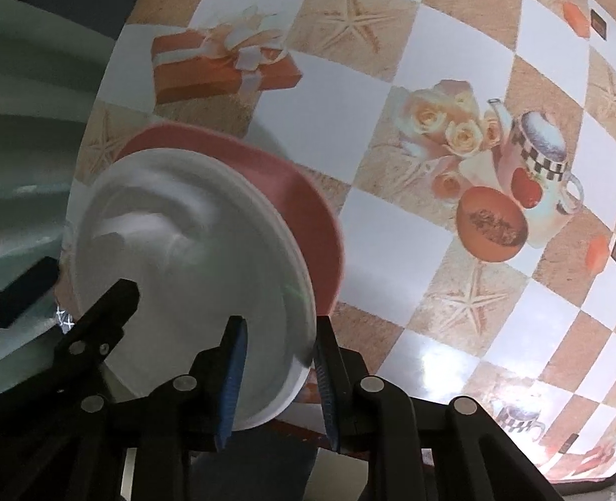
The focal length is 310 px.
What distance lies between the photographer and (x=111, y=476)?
0.046 meters

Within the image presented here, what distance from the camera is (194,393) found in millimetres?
69

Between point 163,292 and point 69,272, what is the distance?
0.513 feet

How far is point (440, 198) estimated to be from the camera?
6.99 inches

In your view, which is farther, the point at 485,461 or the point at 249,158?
the point at 249,158

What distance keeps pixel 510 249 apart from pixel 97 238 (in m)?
0.256

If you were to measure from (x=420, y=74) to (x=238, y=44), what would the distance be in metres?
0.120

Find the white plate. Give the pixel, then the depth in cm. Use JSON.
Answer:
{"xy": [197, 284], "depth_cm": 16.9}

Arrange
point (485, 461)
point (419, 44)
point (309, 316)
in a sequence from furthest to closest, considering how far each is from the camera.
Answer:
point (419, 44)
point (309, 316)
point (485, 461)

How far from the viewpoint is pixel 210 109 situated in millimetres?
182

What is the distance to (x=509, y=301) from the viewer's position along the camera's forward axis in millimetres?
187

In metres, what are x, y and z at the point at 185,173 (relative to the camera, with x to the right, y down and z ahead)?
(-0.049, -0.031, 0.114)

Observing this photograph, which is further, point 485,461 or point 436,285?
point 436,285

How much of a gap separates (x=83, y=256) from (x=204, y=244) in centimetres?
7.2

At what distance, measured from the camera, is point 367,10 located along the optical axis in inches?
5.97

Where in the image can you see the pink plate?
(307, 214)

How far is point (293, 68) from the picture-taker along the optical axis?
17.0 centimetres

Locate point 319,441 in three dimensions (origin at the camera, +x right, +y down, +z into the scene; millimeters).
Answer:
(14, 168, 235)

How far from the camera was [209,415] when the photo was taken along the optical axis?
66 millimetres
